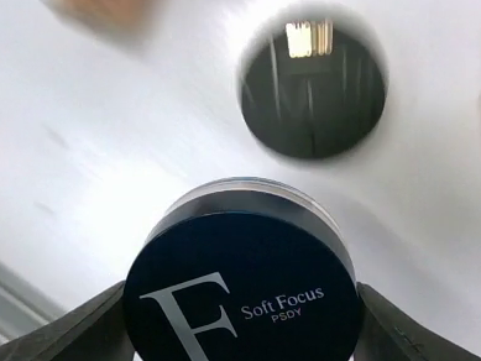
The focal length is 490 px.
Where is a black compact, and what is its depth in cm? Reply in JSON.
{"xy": [313, 88], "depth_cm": 19.1}
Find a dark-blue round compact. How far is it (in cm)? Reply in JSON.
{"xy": [241, 298], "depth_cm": 12.3}
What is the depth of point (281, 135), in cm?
19.8
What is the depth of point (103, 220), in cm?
24.9
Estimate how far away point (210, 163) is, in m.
0.233
